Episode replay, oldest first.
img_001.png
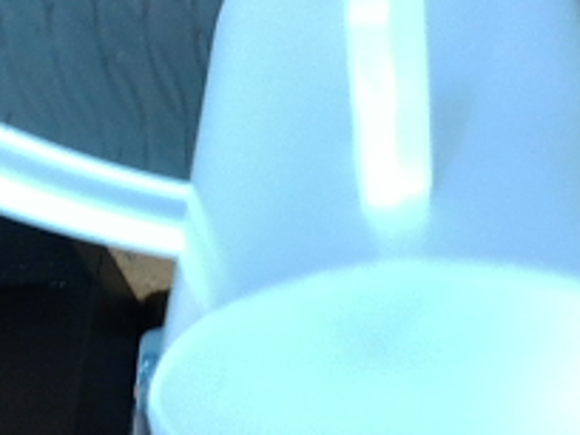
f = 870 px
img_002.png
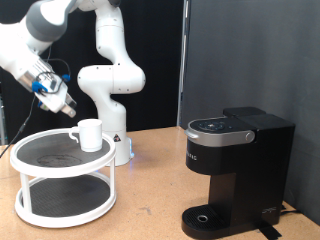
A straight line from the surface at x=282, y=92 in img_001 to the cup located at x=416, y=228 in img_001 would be 3.3 centimetres long.
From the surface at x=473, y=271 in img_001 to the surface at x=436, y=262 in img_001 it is 0.4 centimetres.
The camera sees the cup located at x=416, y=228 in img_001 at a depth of 9.6 centimetres.
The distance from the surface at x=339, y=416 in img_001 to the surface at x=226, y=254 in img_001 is 4.5 centimetres.
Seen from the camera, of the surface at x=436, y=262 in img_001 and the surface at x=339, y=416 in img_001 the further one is the surface at x=339, y=416 in img_001.
